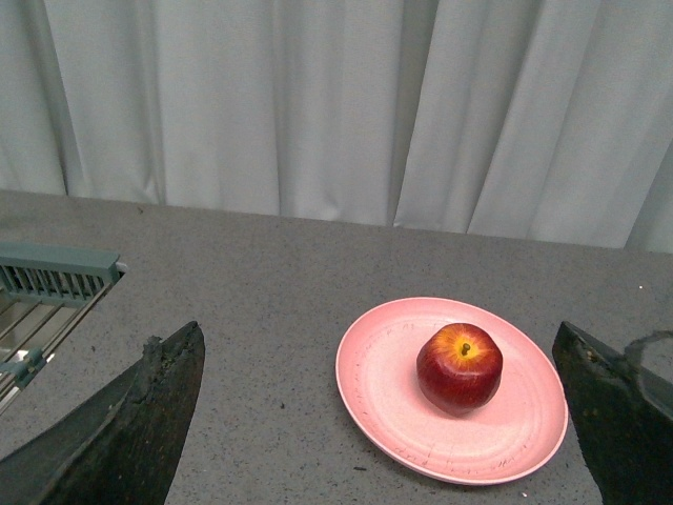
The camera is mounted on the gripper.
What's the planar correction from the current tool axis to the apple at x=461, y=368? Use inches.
Go 4 in right and 8 in down.
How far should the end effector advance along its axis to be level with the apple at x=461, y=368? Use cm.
I'd say 20 cm.
